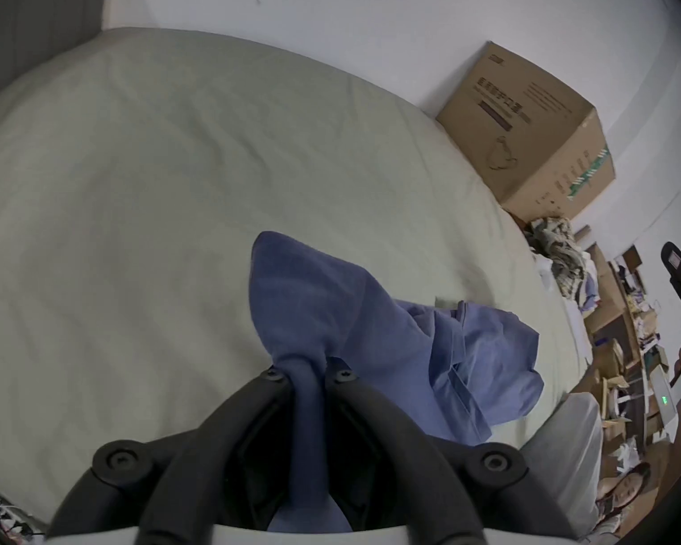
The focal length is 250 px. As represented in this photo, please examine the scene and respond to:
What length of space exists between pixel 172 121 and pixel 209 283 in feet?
0.831

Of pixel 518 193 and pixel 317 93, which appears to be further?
pixel 518 193

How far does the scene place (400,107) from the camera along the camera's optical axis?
0.783m

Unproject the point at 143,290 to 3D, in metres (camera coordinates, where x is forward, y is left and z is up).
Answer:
(0.160, 0.156, -0.018)

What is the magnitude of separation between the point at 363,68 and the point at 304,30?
28.6 centimetres

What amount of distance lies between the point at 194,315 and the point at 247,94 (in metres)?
0.417

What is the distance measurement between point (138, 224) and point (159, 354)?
0.396 ft

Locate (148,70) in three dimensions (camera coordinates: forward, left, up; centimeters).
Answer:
(28.4, 37.0, 39.6)

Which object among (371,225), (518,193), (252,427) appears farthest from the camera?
(518,193)

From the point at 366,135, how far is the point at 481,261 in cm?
34.5

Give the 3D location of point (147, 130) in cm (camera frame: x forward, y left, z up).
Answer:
(22.5, 24.6, 18.1)

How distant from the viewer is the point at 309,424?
3.34 inches

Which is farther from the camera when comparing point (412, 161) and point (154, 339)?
point (412, 161)

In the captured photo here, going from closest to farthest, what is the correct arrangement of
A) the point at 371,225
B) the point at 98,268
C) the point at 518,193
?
the point at 98,268 → the point at 371,225 → the point at 518,193

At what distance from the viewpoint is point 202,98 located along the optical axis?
305 mm

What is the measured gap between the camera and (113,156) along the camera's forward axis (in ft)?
0.610

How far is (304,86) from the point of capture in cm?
49.6

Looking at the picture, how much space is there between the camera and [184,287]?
0.180m

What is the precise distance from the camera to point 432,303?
1.026ft

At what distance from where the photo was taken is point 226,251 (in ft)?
0.702

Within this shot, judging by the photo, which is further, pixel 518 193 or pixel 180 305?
pixel 518 193

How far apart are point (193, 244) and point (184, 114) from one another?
9.20 inches

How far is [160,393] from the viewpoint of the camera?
0.136m
